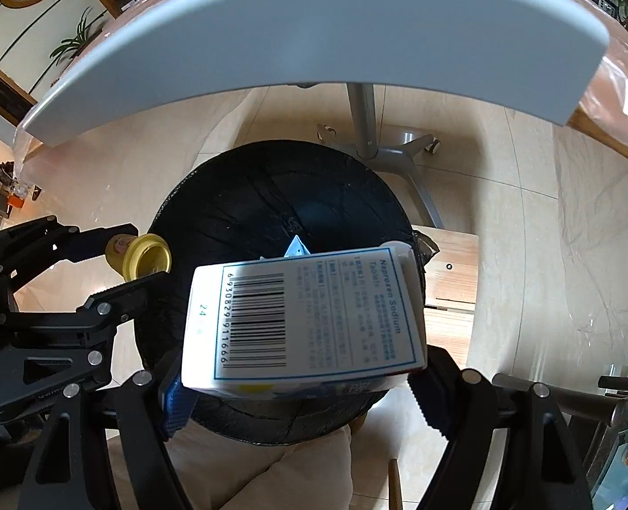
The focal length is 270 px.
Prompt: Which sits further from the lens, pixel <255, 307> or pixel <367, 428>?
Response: pixel <367, 428>

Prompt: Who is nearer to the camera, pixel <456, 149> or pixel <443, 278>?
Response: pixel <443, 278>

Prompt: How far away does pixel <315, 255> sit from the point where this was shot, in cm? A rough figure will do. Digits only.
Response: 10

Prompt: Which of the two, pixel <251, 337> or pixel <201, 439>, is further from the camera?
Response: pixel <201, 439>

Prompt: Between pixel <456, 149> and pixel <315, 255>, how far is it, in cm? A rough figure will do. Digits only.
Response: 105

